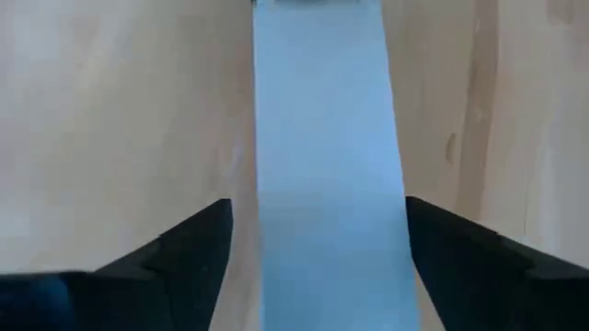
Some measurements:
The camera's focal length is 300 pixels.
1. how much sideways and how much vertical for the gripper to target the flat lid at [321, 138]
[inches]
Left 0.0 in, then up 1.1 in
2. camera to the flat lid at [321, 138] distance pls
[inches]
4.1 in
